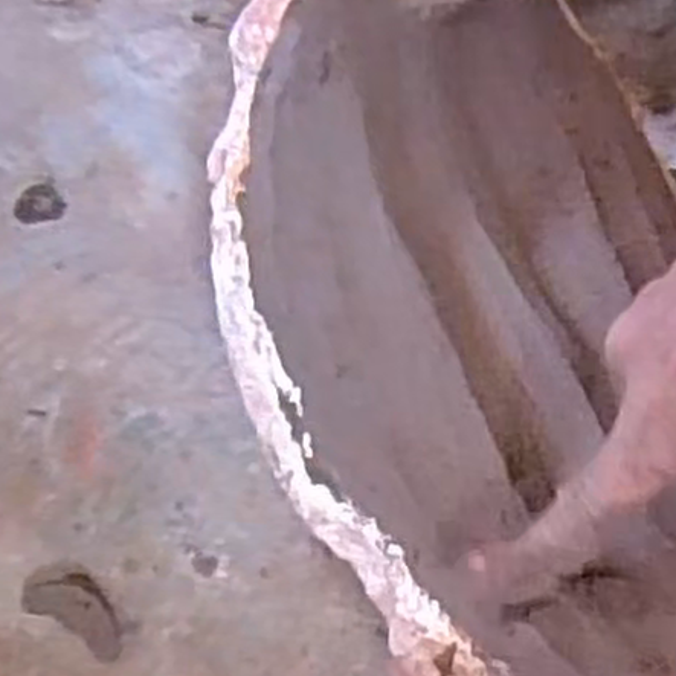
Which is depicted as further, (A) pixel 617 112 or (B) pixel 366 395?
(A) pixel 617 112

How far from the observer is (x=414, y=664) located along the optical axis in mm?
398

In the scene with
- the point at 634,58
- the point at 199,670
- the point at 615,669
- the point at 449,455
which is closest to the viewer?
the point at 615,669

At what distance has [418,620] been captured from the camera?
1.308ft

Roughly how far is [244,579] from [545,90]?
0.23 m

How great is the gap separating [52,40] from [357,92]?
23.1 centimetres

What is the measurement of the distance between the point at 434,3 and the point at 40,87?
9.07 inches

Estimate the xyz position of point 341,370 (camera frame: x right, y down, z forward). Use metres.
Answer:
(0.001, 0.012, 0.435)

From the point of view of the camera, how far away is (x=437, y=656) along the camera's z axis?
1.283ft

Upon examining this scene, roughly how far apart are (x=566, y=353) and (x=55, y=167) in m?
0.28

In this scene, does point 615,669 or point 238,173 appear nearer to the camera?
point 615,669

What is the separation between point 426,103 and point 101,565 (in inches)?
8.73

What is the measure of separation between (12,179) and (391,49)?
0.695ft

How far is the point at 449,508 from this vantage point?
396 millimetres

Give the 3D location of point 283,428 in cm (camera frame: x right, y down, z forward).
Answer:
(-2.1, 3.4, 44.8)

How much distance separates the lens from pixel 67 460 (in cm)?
49.4

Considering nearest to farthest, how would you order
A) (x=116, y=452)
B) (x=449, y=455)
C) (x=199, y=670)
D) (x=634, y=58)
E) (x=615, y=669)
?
(x=615, y=669) < (x=449, y=455) < (x=199, y=670) < (x=116, y=452) < (x=634, y=58)

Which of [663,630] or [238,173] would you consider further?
[238,173]

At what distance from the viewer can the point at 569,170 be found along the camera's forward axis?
1.547 ft

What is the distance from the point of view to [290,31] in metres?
0.46

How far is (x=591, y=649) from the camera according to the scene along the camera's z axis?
36.0cm

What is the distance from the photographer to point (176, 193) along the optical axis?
570mm

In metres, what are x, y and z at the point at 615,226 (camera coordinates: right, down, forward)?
(0.110, -0.044, 0.466)
